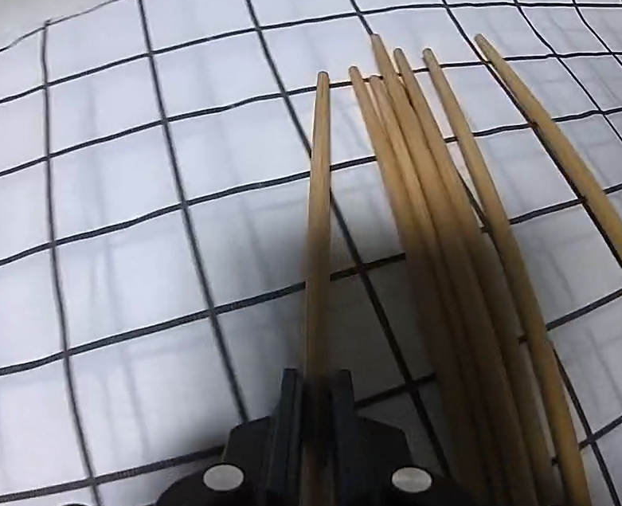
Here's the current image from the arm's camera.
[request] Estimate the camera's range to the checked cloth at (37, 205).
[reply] Approx. 155 mm
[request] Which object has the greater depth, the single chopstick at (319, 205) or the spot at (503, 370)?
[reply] The single chopstick at (319, 205)
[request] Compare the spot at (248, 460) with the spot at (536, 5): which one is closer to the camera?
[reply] The spot at (248, 460)
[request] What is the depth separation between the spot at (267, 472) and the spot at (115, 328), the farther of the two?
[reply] Approx. 58 mm
